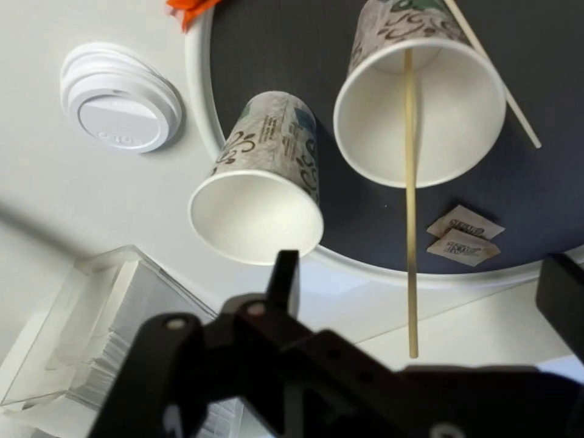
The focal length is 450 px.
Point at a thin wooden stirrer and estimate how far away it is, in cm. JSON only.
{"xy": [410, 84], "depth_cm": 25.2}
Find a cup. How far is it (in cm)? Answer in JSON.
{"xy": [253, 210], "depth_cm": 32.0}
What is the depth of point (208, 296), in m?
0.61
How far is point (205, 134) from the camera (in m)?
0.37
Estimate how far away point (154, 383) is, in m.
0.09
